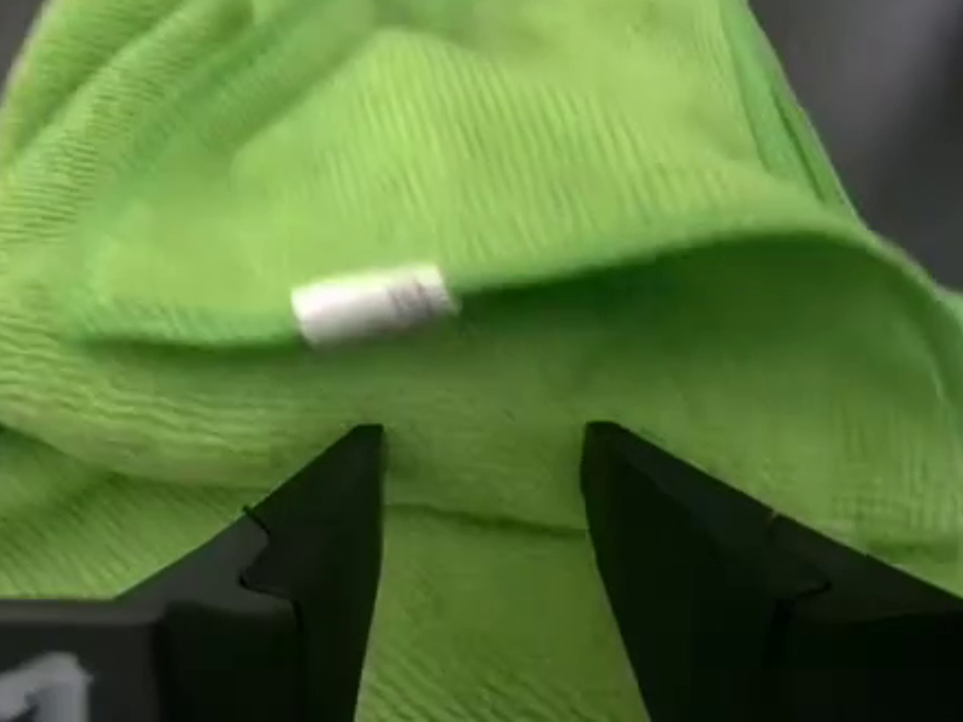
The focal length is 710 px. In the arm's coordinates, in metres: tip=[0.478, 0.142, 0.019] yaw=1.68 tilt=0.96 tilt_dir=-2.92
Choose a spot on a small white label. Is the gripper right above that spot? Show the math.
Small white label: at (371, 303)
Spot straight below the gripper: (481, 450)
Offset right in the picture ≈ -0.012 m
Offset up in the picture ≈ 0.010 m
Picture right, in the arm's axes = (cos(yaw), sin(yaw)) = (cos(1.68), sin(1.68)) = (-0.109, 0.994)
Picture up, in the arm's axes = (-sin(yaw), cos(yaw)) = (-0.994, -0.109)
Move = offset right × picture right + offset up × picture up = -0.012 × (-0.109, 0.994) + 0.010 × (-0.994, -0.109) = (-0.009, -0.013) m
New position = tip + move = (0.478, 0.142) + (-0.009, -0.013) = (0.469, 0.129) m
Length of the move = √((-0.009)² + (-0.013)²) = 0.016 m
Lined up (within 0.02 m)? 0.016 < 0.02, so yes
